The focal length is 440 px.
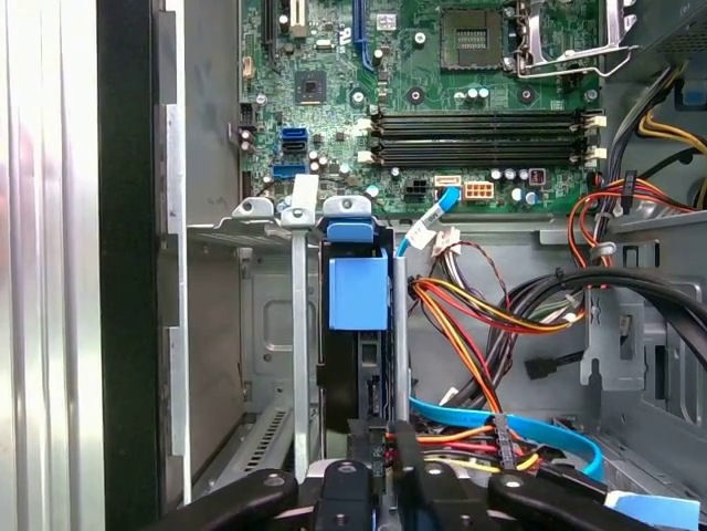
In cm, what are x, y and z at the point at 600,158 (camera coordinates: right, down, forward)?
(16.6, -7.6, 29.1)

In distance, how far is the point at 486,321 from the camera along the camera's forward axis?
0.24m

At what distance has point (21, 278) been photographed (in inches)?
12.67

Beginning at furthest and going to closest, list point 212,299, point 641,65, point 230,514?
1. point 641,65
2. point 212,299
3. point 230,514

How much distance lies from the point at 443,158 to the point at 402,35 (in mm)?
90

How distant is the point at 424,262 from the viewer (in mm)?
307

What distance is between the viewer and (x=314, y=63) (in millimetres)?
298

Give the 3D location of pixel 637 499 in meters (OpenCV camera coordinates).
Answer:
(0.075, 0.060, 0.114)

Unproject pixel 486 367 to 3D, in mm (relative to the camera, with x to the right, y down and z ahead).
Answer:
(74, 53, 241)

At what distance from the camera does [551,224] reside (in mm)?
305

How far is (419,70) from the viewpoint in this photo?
0.972 feet

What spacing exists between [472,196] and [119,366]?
0.23 metres

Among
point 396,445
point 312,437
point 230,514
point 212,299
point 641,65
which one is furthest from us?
point 641,65

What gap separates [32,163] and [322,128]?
0.22 meters

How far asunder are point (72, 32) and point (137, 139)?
0.26 metres

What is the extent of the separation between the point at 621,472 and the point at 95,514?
1.162 feet

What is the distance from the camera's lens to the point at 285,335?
1.030ft

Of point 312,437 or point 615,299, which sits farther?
point 615,299

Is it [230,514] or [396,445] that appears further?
[396,445]

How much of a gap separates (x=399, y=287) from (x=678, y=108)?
276 millimetres

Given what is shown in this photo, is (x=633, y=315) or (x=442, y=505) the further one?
(x=633, y=315)

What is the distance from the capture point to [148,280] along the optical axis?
0.14 meters

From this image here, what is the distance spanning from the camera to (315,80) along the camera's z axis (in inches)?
11.69
